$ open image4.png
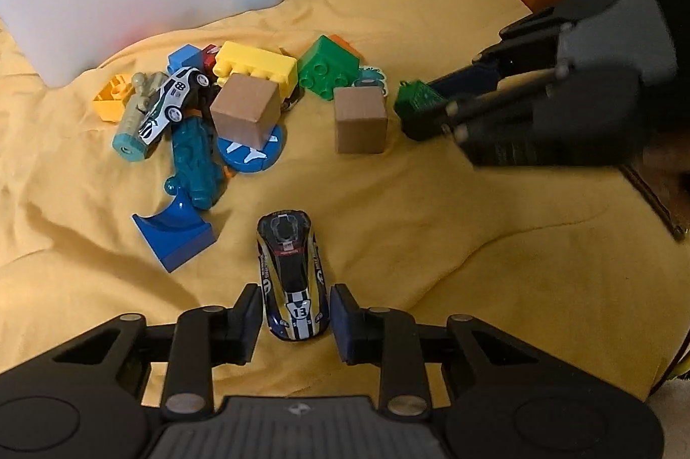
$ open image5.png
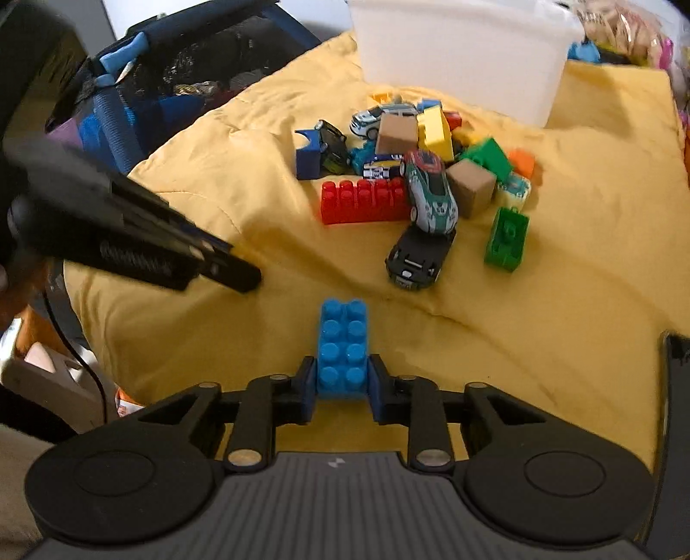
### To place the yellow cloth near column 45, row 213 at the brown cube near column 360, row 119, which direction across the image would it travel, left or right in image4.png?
right

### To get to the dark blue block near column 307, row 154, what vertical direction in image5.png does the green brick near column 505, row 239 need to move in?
up

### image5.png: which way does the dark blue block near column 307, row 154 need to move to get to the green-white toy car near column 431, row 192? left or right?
right

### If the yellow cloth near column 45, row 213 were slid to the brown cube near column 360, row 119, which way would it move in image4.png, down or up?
up

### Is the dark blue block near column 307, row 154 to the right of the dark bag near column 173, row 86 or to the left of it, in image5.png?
right

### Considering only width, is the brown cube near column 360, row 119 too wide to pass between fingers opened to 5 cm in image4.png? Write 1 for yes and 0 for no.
0

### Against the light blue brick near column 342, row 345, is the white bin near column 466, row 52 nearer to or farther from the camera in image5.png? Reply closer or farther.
farther

